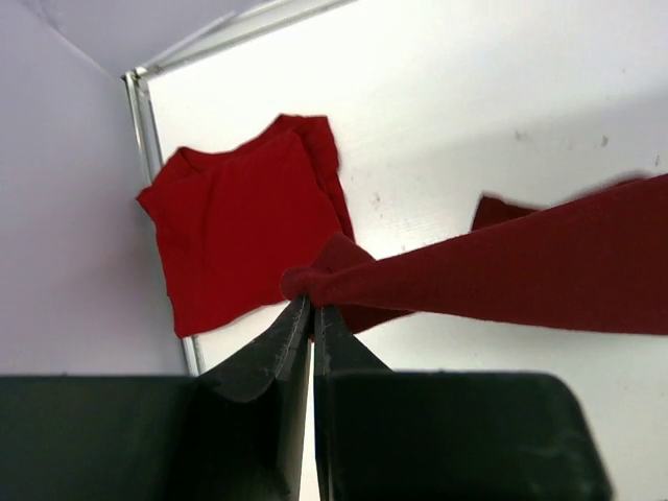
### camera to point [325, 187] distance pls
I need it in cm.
52.7

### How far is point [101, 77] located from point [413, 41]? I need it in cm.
46.1

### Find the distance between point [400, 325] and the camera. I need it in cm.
51.5

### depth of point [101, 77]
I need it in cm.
60.6

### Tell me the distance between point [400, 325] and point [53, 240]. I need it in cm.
41.1

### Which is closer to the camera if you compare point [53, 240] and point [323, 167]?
point [53, 240]

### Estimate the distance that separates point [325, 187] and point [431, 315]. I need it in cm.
21.1

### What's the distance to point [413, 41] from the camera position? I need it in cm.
54.8

